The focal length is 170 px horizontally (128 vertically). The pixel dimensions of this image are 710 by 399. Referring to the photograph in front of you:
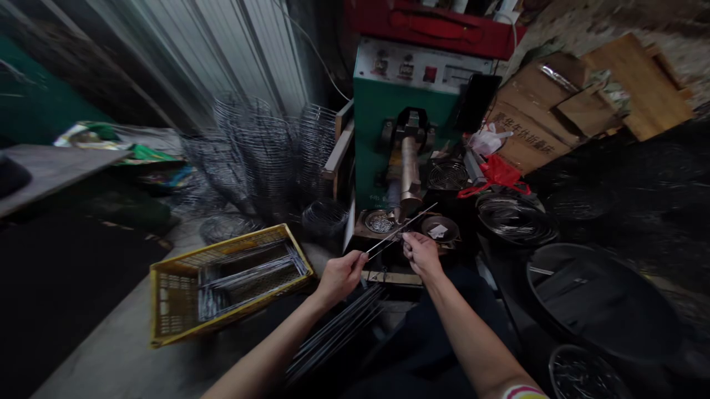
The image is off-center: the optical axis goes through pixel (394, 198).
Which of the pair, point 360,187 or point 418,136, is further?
point 360,187

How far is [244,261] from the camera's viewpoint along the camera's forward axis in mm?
942

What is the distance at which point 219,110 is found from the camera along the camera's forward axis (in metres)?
0.729

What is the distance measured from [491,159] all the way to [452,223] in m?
0.491

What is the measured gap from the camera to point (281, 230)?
0.917 metres

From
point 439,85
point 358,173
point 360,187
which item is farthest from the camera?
point 360,187

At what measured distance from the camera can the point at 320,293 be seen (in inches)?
11.42

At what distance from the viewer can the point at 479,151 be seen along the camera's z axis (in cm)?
67.6

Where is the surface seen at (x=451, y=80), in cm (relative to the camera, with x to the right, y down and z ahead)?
(14.7, -40.1, 44.5)

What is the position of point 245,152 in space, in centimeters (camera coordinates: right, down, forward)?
(-59.8, -25.0, 69.8)

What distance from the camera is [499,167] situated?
0.885 m

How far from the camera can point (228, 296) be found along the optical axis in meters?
0.814

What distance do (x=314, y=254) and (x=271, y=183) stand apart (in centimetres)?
57.6

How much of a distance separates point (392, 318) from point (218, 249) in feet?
3.059

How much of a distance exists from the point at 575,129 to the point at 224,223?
1932 millimetres

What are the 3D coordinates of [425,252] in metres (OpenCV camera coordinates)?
(0.065, 0.144, 0.352)

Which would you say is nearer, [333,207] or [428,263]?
[428,263]

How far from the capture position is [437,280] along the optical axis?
33.5 cm

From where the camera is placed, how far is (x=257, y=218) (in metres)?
1.040

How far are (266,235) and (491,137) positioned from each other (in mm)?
1158

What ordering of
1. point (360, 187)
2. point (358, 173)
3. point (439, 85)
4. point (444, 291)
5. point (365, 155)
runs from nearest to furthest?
point (444, 291)
point (439, 85)
point (365, 155)
point (358, 173)
point (360, 187)

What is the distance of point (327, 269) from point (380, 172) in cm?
52.7

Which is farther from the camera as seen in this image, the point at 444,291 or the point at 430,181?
the point at 430,181
